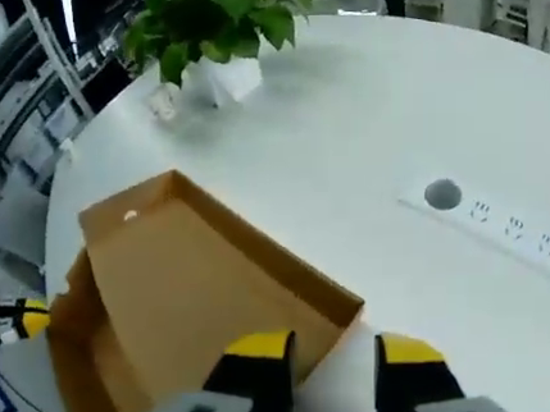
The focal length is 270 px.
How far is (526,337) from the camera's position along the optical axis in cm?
13.2

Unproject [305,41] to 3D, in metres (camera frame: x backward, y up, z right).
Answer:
(-0.656, 0.463, 0.063)

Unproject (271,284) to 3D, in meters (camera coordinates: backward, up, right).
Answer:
(-0.245, -0.073, -0.005)

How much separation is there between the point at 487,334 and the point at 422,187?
171 millimetres

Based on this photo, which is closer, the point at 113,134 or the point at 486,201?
the point at 486,201

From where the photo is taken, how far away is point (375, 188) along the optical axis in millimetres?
285

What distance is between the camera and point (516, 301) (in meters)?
0.154

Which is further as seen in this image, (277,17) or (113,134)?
(113,134)

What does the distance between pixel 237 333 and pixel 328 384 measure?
8.7cm

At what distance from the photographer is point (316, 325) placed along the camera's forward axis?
0.208 meters

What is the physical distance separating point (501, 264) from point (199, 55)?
20.65 inches

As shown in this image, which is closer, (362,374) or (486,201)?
(362,374)

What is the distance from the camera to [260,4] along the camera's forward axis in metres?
0.349

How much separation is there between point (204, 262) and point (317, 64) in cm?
47.4

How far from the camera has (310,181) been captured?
326 millimetres

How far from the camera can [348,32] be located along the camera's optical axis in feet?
2.025

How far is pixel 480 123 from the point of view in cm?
28.1
